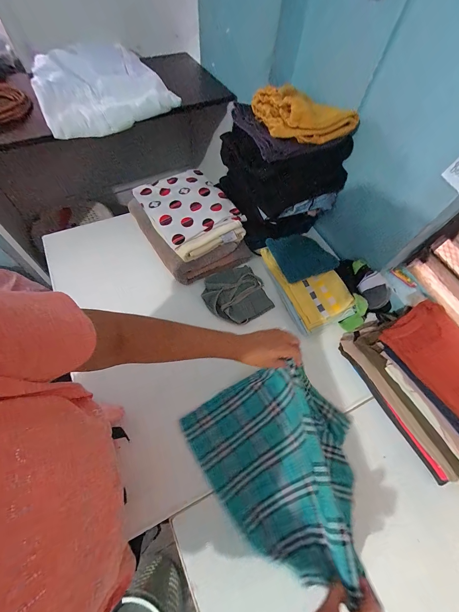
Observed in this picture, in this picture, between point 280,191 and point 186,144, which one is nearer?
point 280,191

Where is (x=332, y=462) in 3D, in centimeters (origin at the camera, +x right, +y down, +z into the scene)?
(21.6, 32.7, 53.7)

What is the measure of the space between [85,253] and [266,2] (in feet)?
3.35

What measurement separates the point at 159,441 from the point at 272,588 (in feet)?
1.02

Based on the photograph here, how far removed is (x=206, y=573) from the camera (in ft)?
1.47

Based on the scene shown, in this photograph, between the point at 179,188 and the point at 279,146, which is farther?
the point at 179,188

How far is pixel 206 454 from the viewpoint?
53.0 cm

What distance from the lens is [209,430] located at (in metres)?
0.55

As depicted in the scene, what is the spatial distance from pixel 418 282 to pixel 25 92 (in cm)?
114.1

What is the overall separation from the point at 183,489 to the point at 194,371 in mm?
226

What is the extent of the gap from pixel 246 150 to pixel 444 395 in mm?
664

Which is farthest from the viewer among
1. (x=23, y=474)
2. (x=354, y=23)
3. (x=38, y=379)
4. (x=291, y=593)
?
(x=354, y=23)

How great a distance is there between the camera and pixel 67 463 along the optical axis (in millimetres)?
263

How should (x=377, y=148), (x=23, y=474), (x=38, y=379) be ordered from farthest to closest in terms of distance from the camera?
(x=377, y=148) → (x=38, y=379) → (x=23, y=474)

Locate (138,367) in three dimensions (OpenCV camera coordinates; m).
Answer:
(-0.199, 0.135, 0.559)

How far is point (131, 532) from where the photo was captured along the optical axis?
1.477 feet

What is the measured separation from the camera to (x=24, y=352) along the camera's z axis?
23.9 centimetres

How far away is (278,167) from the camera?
1.947 ft

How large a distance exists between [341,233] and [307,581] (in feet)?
2.63

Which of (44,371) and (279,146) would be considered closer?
(44,371)

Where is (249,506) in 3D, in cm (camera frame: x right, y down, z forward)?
(3.8, 38.6, 49.6)

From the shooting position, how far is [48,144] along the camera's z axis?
61.6cm

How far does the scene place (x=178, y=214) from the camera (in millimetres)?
662
